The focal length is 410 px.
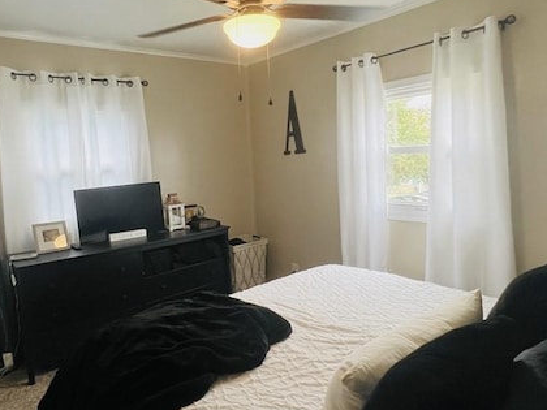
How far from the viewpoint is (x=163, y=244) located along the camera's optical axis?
326 centimetres

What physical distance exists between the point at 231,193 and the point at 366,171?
1.59m

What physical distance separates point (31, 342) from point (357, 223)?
8.72 ft

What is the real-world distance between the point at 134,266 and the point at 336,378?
7.42ft

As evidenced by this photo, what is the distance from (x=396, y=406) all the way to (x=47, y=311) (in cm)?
254

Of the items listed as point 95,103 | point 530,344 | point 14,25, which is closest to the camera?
point 530,344

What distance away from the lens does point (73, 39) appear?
3184mm

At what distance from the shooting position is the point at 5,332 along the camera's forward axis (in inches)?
112

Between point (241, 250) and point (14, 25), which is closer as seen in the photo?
point (14, 25)

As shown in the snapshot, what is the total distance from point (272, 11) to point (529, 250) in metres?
2.23

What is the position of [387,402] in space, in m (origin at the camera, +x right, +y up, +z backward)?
(0.26, -0.46, -0.99)

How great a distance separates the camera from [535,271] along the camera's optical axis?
5.37 feet

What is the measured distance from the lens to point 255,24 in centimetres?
190

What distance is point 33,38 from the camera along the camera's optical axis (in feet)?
9.85

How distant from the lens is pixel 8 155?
9.41ft

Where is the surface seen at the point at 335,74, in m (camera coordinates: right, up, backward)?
(0.53, 1.17, -3.70)

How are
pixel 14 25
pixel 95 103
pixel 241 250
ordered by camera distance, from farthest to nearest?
pixel 241 250 > pixel 95 103 > pixel 14 25

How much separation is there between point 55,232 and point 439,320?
2.77 meters

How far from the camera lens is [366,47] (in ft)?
11.4

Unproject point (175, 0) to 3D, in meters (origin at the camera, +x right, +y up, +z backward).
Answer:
(-0.65, 1.34, -2.56)

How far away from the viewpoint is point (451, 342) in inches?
42.7

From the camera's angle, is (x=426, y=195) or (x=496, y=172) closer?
(x=496, y=172)

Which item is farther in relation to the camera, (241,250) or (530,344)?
(241,250)
